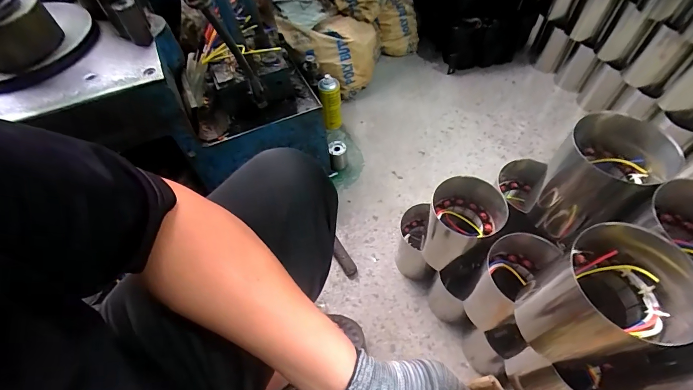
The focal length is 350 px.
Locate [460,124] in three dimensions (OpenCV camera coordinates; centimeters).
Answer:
(36.9, -22.6, 111.5)

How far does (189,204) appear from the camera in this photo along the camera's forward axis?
1.100ft

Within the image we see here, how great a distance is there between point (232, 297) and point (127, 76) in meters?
0.508

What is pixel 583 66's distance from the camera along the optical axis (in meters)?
1.122

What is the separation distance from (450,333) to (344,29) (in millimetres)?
933

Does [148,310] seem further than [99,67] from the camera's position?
No

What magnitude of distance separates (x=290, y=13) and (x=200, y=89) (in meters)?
0.464

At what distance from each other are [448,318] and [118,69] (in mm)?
815

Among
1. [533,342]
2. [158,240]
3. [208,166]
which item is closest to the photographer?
[158,240]

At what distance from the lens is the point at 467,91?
1183 millimetres

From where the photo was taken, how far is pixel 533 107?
1.199m

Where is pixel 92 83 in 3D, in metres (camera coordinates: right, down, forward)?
(-0.443, -0.195, 0.602)

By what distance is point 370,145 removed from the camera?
3.509 feet

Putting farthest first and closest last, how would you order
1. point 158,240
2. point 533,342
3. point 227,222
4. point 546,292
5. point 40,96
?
point 40,96, point 533,342, point 546,292, point 227,222, point 158,240

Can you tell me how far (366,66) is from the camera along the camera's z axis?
3.770ft

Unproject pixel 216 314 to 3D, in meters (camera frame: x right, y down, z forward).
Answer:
(-0.119, 0.109, 0.314)

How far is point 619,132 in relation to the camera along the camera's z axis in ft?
1.545

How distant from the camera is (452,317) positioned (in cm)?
75.4

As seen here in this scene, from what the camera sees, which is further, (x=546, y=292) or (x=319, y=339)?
(x=546, y=292)

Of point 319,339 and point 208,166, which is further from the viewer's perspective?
point 208,166

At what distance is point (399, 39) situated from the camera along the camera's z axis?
4.260ft

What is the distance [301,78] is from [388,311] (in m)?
0.598

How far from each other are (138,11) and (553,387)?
3.000ft
